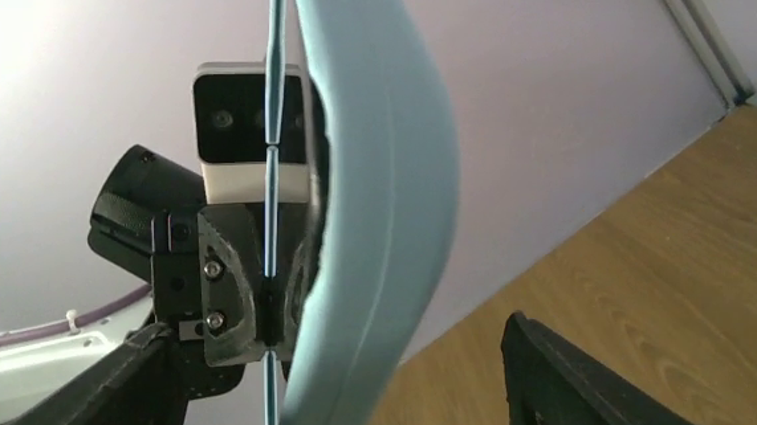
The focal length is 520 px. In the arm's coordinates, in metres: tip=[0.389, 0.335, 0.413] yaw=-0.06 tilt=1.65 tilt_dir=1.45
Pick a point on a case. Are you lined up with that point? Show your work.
Case: at (381, 183)
Going straight down, the gripper lands: below the image
Gap right in the image ≈ 0.032 m
Gap up in the image ≈ -0.039 m (measured parallel to the ground, though from here the point appears above the landing spot)
Image right, in the arm's axes = (cos(yaw), sin(yaw)) = (cos(-0.06), sin(-0.06)) = (0.998, -0.060)
Image up, in the arm's axes = (-sin(yaw), cos(yaw)) = (0.060, 0.998)
Move = gap right × image right + gap up × image up = 0.032 × (0.998, -0.060) + (-0.039) × (0.060, 0.998) = (0.030, -0.041) m
Target = tip + move = (0.389, 0.335) + (0.030, -0.041) = (0.419, 0.294) m
Distance to move = √(0.030² + (-0.041)²) = 0.051 m
Lined up (within 0.02 m)? 0.051 ≥ 0.02, so no
